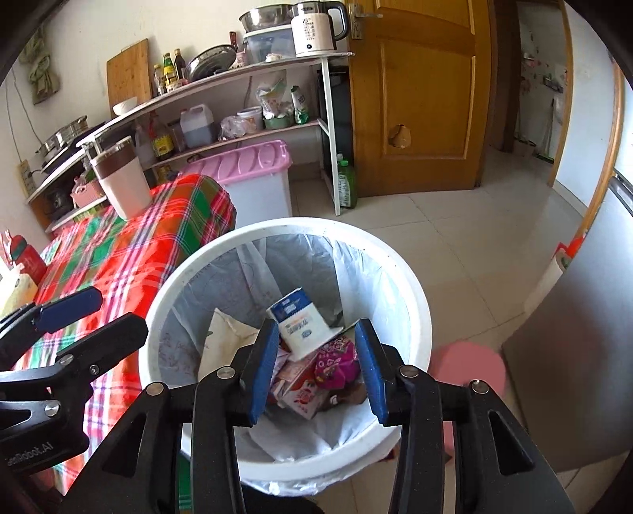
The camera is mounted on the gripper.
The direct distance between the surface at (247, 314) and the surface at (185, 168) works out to 1042mm.
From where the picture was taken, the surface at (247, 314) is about 286mm away.
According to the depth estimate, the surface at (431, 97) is 817mm from the camera.
